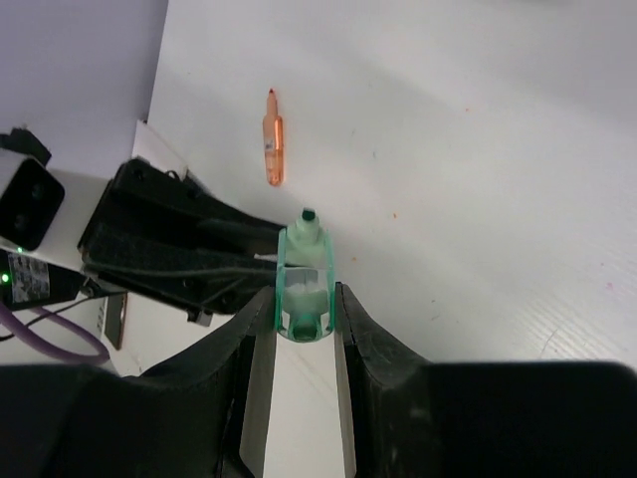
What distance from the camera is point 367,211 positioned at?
41.5 cm

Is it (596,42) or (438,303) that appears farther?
(438,303)

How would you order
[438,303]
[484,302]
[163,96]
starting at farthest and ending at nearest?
1. [163,96]
2. [438,303]
3. [484,302]

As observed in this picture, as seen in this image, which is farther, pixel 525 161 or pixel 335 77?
pixel 335 77

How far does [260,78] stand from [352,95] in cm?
15.0

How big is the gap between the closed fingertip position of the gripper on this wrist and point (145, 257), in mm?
114

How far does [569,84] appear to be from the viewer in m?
0.283

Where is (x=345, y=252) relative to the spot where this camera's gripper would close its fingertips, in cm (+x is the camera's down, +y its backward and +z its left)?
(-0.7, -29.3, -3.4)

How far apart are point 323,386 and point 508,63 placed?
1.312 feet

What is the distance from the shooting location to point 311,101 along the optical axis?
0.445 m

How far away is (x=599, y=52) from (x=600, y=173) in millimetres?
83

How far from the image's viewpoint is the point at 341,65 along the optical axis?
16.17 inches

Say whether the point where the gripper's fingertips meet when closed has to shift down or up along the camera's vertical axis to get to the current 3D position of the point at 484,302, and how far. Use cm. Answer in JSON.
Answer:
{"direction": "down", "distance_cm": 3.4}

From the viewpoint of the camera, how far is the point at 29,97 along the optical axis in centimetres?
58.7

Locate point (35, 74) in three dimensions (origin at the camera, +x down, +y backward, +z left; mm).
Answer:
(-248, -576, 422)

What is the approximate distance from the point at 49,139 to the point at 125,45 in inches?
7.85

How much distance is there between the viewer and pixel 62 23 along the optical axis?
563mm

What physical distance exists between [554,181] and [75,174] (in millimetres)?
329

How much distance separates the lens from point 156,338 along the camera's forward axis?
793mm

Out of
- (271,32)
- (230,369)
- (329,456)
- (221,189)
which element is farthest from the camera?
(221,189)

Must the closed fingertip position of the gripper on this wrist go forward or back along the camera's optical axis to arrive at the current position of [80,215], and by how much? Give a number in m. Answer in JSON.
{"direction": "forward", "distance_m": 0.074}

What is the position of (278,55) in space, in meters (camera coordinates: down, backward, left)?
(-0.223, -0.468, 0.051)

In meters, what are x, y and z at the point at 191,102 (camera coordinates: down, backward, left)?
(-0.215, -0.601, 0.198)

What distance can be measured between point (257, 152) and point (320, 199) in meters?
0.124

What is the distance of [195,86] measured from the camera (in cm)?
58.8

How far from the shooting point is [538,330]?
319mm

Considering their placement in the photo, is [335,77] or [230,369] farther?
[335,77]
